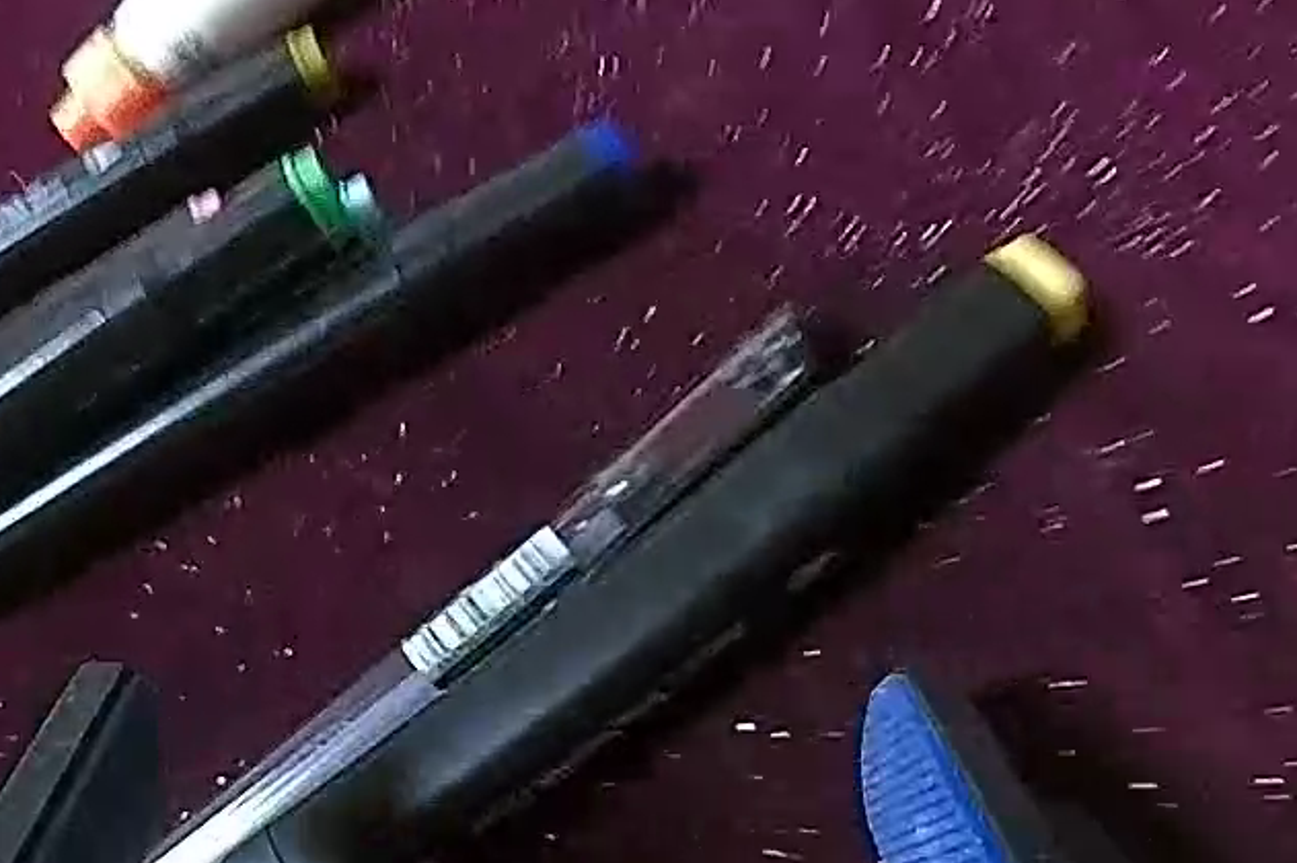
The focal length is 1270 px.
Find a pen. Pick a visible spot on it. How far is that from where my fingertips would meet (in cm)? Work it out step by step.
Where the fingertips would meet: pixel (508, 714), depth ≈ 12.9 cm
Pen: pixel (930, 397), depth ≈ 13.9 cm
Ahead = object depth - fingertip depth = 13.9 - 12.9 = 1.0 cm
Right of the fingertips ≈ 4.8 cm
Down from the fingertips ≈ -3.3 cm
Distance = √(ahead² + right² + down²) = √(1.0² + 4.8² + (-3.3)²) = 5.9 cm
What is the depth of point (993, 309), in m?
0.14
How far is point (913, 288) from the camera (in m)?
0.16
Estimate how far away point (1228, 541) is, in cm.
12.5
